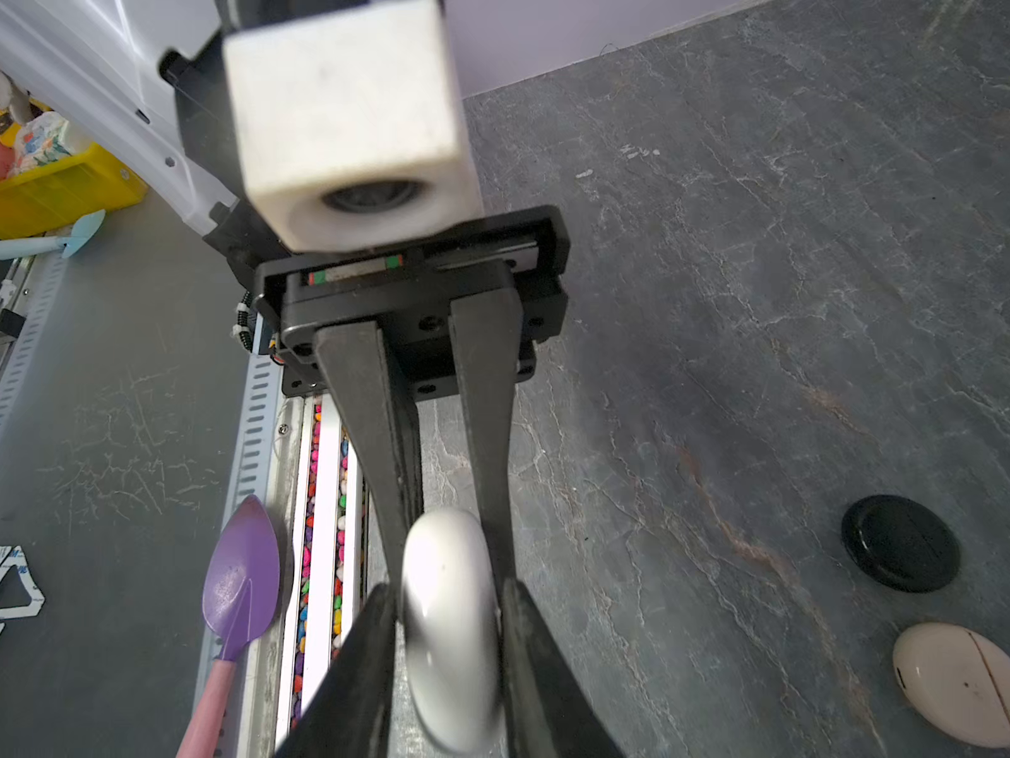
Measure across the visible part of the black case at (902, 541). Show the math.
Physical size ≈ 5.0 cm
Opposite edges: (881, 584), (921, 504)
Apparent size = √((921 − 881)² + (584 − 504)²) = 89 px
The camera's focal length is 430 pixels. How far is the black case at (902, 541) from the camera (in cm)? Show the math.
Depth = focal length × physical size ÷ apparent size = 430 × 5.0 ÷ 89 = 24.2 cm
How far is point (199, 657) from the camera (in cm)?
33.9
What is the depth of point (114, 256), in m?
0.58
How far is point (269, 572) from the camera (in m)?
0.34
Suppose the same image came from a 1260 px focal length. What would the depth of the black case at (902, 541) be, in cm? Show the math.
Depth = focal length × physical size ÷ apparent size = 1260 × 5.0 ÷ 89 = 70.8 cm
